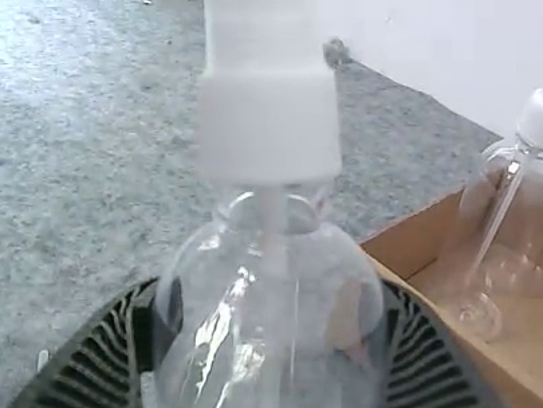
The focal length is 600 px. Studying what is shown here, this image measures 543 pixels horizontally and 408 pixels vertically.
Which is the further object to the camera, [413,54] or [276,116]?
[413,54]

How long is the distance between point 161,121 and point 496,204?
0.830ft

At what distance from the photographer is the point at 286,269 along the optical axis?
99 mm

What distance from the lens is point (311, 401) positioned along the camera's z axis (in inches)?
4.05

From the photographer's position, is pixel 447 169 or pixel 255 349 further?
pixel 447 169

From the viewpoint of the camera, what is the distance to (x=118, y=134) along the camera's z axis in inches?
16.41

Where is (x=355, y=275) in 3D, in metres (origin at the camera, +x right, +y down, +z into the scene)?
(0.015, 0.012, 0.106)

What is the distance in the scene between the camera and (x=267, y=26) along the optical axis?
8.8 centimetres

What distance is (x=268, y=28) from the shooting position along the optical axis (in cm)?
8.8

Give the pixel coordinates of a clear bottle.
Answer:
(260,330)

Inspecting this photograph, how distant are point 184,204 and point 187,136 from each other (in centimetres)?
8.1

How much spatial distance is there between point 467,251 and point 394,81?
0.996ft

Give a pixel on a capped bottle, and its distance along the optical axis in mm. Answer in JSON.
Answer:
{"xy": [518, 215], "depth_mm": 293}

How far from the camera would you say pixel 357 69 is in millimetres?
593

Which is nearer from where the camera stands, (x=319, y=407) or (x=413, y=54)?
(x=319, y=407)

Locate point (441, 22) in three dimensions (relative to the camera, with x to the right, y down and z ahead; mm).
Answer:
(154, -164, 533)

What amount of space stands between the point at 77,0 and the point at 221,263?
58.9 cm

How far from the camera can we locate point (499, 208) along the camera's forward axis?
0.282 m

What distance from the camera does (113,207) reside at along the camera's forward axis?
35.2 centimetres
